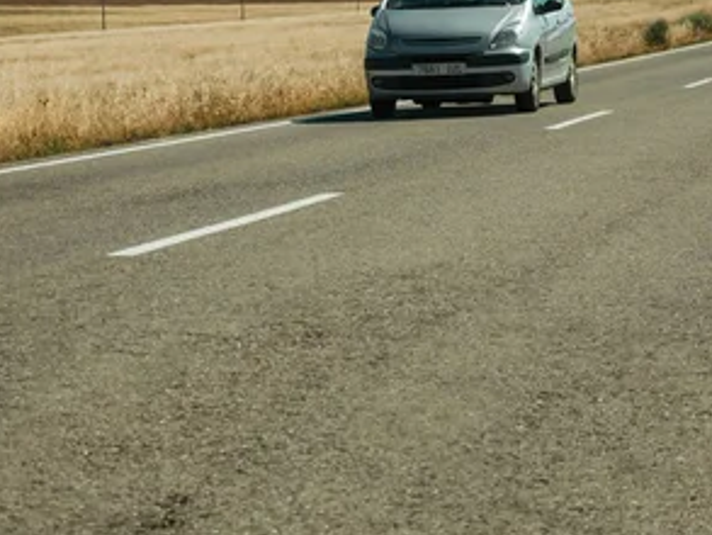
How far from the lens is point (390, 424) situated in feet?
15.2

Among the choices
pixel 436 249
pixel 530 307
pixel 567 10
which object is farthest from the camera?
pixel 567 10

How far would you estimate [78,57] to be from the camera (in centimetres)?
4768

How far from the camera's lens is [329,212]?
30.4 ft

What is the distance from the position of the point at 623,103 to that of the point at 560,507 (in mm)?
15321

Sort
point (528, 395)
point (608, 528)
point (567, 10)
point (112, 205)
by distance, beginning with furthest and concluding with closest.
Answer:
point (567, 10) → point (112, 205) → point (528, 395) → point (608, 528)

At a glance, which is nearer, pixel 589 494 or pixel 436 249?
pixel 589 494

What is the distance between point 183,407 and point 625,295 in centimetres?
251

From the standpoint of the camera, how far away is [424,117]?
17.4 m

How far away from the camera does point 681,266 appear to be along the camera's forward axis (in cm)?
735

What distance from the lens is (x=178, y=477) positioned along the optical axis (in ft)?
13.5

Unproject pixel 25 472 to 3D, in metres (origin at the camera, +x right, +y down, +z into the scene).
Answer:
(-0.89, 0.55, 4.16)

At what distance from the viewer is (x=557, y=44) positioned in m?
18.4

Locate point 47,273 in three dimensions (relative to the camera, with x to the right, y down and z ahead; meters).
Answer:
(-1.44, 0.03, 7.18)

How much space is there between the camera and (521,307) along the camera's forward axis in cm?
636

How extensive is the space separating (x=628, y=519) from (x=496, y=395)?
1.20 metres

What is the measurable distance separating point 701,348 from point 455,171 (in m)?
6.00

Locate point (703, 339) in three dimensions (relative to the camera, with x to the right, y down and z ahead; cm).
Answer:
(131, 27, 579)

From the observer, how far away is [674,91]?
823 inches

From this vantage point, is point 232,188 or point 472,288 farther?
point 232,188

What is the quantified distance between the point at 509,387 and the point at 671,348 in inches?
34.3

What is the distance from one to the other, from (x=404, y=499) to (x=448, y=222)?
495cm
